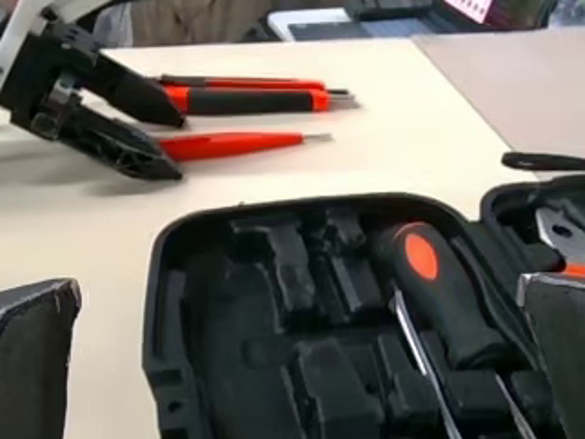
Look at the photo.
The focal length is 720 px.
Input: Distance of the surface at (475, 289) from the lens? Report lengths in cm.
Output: 29.8 cm
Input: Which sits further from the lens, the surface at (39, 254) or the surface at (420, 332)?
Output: The surface at (39, 254)
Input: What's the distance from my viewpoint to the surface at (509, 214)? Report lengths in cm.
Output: 34.7 cm
